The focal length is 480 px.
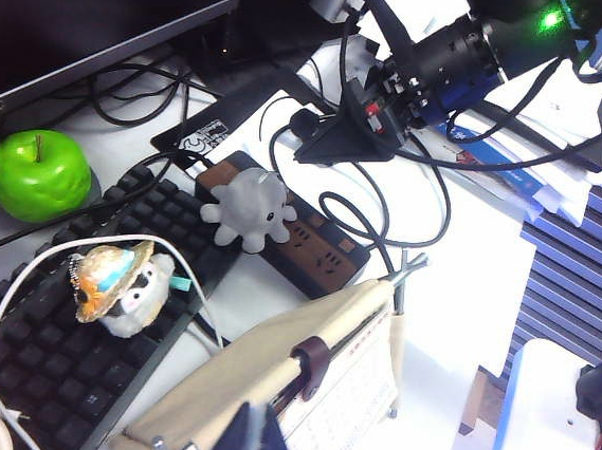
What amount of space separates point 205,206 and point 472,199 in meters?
0.37

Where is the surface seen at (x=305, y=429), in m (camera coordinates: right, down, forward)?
(0.003, 0.127, 0.301)

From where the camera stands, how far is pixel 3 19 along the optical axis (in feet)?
1.06

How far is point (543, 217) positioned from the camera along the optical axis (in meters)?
0.98

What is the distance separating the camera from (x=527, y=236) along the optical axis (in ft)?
3.35

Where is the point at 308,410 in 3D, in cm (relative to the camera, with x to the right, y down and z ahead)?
(0.5, 11.4, 29.6)

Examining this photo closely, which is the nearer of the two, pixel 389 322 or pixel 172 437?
pixel 172 437

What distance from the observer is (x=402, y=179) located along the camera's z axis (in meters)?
0.63

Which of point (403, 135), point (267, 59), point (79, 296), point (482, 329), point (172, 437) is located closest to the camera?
point (172, 437)

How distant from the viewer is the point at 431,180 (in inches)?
25.40

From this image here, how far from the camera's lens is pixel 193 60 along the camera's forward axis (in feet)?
2.21

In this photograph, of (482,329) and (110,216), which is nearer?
(110,216)

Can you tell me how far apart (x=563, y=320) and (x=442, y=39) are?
987mm

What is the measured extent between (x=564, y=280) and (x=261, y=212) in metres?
0.86

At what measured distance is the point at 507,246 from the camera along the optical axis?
0.60 m

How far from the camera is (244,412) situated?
92 millimetres

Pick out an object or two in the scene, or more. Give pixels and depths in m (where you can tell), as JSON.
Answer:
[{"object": "straw-hatted plush", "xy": [121, 282], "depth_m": 0.344}, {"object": "green apple", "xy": [38, 173], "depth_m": 0.400}, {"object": "white cable", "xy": [19, 282]}, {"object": "octopus", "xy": [249, 208], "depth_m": 0.435}, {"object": "tan organiser", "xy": [272, 370], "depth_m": 0.272}]

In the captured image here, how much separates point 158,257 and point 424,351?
0.898 feet
